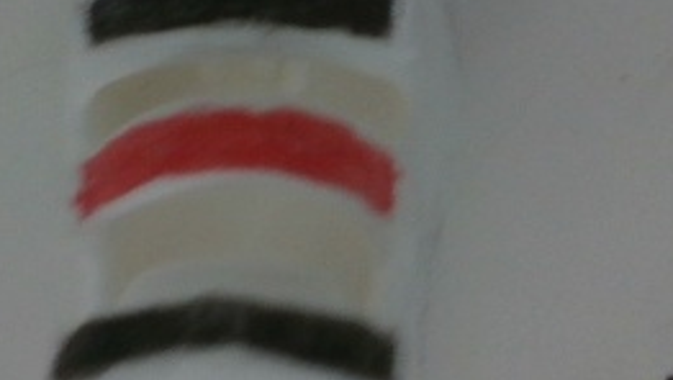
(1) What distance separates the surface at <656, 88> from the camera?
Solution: Depth: 174 mm.
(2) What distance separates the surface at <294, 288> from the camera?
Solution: Depth: 147 mm.
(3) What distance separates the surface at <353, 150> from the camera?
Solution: Depth: 154 mm.
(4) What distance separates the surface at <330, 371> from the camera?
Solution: Depth: 144 mm.
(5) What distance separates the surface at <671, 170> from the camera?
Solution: Depth: 174 mm.
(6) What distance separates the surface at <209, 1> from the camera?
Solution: Depth: 158 mm.
